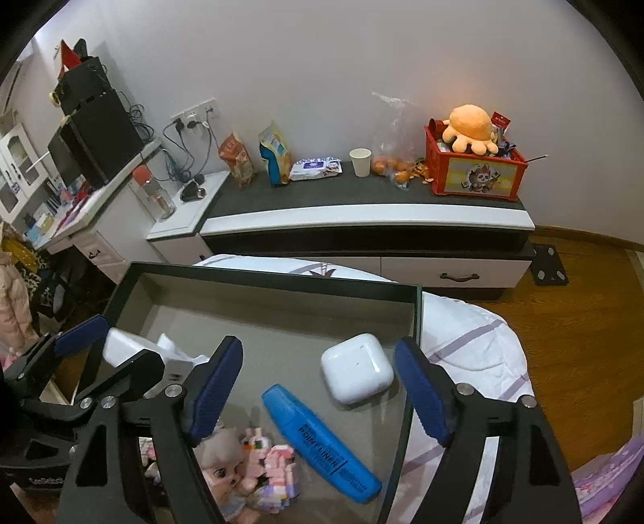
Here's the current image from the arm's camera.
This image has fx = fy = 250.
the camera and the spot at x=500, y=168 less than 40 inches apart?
Yes.
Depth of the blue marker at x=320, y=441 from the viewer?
Roughly 5.2 inches.
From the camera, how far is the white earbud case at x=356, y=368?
Roughly 6.0 inches.
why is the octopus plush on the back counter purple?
it's not purple, the octopus plush is orange.
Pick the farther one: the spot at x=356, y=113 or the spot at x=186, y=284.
The spot at x=356, y=113.
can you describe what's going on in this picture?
a gripper is reaching over an open tray of small items in what looks like a bedroom. behind it, a low cabinet against a pale wall holds snack bags and other bits and pieces, and there's wooden flooring on the right.
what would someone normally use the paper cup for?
it's normally used for holding a drink.
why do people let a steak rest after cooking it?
resting helps the meat hold on to its juices when you cut it.
